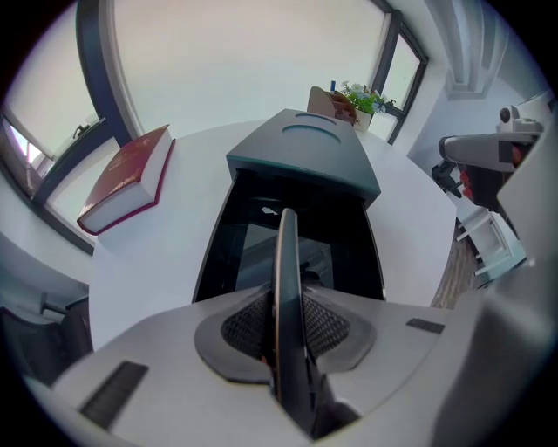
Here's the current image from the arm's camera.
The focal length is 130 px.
### Is it the drawer seen at <228, 249> or the remote control seen at <286, 262> that's farther from the camera? Answer in a sentence.
From the camera's viewpoint, the farther of the drawer seen at <228, 249> and the remote control seen at <286, 262> is the drawer.

### Is it pixel <178, 160> or pixel <189, 276> that's farther from the camera? Answer in a sentence.
From the camera's viewpoint, the farther of pixel <178, 160> and pixel <189, 276> is pixel <178, 160>.

### Is it pixel <309, 162> or pixel <286, 130> that's farther from the camera? Answer in a sentence.
From the camera's viewpoint, the farther of pixel <309, 162> and pixel <286, 130> is pixel <286, 130>.

### Is it pixel <307, 127> or pixel <368, 171> that's farther from the camera? Answer in a sentence.
From the camera's viewpoint, the farther of pixel <307, 127> and pixel <368, 171> is pixel <307, 127>.

### Determine whether pixel <247, 161> is positioned at a distance of less than 5.8 cm from the camera. (yes/no)
no

### Straight-line distance, the drawer seen at <228, 249> to the remote control seen at <286, 262>? Answer in a sentence.
The remote control seen at <286, 262> lies at a distance from the drawer seen at <228, 249> of about 5.9 cm.

